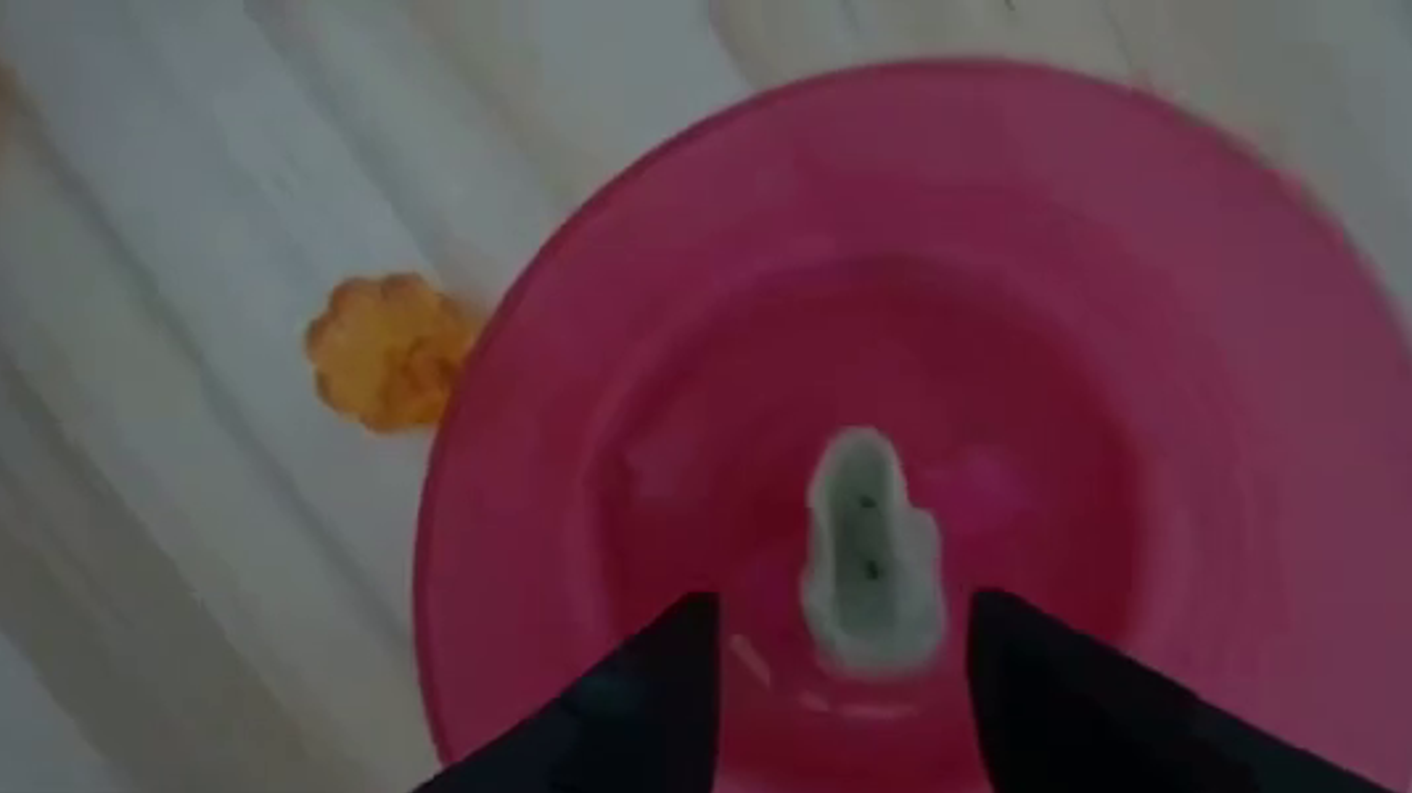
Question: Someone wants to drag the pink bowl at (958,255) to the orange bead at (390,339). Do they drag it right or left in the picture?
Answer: Left.

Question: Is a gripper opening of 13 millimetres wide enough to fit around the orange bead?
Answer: No.

